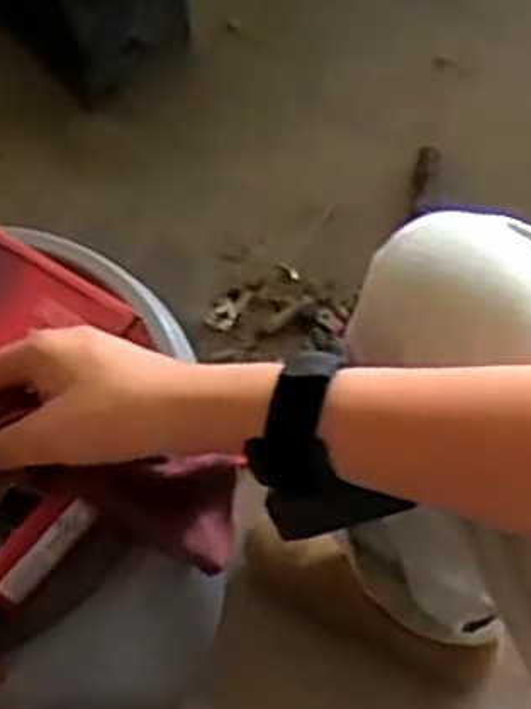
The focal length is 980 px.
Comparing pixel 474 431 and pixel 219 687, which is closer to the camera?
pixel 474 431

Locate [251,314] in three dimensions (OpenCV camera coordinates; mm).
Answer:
(-14, -42, 1017)

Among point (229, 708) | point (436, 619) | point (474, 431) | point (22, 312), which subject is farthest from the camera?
point (229, 708)

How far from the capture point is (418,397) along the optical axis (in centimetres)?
40.1

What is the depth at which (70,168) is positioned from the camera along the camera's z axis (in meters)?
1.129

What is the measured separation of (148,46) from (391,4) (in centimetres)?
31.6

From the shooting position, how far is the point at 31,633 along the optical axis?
530mm

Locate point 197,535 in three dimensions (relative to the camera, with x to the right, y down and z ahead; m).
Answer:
(-0.039, 0.103, 0.563)

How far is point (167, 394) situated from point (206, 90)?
88.6 centimetres

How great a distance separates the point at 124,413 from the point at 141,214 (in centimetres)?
67.7

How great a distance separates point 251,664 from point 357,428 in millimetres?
505

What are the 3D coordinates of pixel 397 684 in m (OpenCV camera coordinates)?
(0.113, 0.280, 0.838)

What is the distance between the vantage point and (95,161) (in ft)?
3.639

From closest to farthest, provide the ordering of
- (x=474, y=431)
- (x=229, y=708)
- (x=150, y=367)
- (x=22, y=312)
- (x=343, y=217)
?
(x=474, y=431) < (x=150, y=367) < (x=22, y=312) < (x=229, y=708) < (x=343, y=217)

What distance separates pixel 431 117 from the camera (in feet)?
3.707

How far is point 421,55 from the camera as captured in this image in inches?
49.07

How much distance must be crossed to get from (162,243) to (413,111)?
0.328m

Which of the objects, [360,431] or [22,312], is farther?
[22,312]

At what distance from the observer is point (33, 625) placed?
20.87 inches

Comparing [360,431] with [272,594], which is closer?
[360,431]

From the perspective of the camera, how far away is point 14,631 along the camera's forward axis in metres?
0.521

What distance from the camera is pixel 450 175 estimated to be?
1.092m

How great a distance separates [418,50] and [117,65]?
38.3 centimetres
